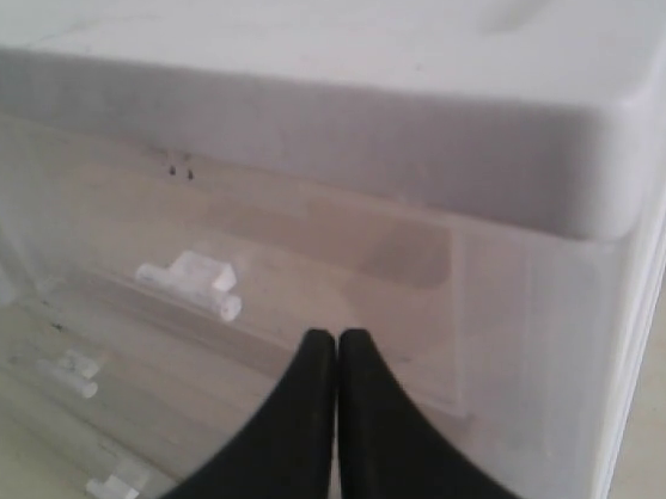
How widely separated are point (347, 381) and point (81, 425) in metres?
0.295

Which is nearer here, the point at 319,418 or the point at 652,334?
the point at 319,418

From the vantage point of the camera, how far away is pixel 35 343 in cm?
40.1

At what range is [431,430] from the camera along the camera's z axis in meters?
0.082

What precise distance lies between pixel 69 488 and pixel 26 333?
139mm

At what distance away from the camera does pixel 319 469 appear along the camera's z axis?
73mm

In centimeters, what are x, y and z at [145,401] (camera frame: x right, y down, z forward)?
(-10.7, 8.7, 34.7)

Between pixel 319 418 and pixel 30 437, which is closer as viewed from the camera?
pixel 319 418

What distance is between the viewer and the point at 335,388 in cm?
9.7

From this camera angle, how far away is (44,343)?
1.311 ft

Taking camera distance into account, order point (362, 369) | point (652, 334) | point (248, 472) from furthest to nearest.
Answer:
point (652, 334), point (362, 369), point (248, 472)

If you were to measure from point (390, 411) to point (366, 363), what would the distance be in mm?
15

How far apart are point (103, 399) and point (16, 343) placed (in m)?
0.095

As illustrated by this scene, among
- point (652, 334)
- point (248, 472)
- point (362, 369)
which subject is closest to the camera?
point (248, 472)

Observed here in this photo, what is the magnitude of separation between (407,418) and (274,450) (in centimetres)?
2.0

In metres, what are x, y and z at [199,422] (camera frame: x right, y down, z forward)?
(-0.073, 0.094, 0.330)

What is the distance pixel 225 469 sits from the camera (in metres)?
0.071

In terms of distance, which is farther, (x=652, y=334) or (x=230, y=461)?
(x=652, y=334)

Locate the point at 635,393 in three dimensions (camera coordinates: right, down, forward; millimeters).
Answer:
(153, 72, 301)

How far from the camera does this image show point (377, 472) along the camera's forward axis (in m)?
0.070

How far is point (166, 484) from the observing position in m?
0.303

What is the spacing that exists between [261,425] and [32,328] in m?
0.385

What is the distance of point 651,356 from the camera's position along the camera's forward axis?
0.317 meters
